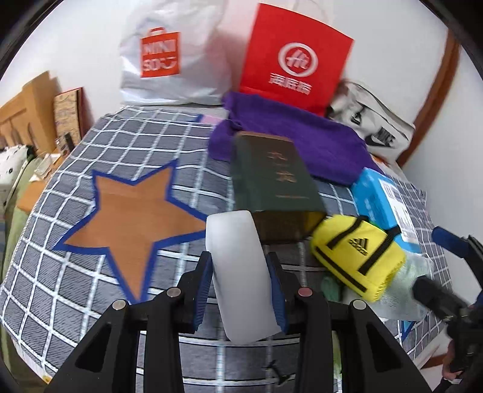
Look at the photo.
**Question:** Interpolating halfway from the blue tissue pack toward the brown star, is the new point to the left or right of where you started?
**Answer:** Left.

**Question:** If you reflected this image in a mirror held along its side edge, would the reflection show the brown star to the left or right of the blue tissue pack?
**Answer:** Right.

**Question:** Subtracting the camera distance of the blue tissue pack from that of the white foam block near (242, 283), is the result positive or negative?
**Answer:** Negative.

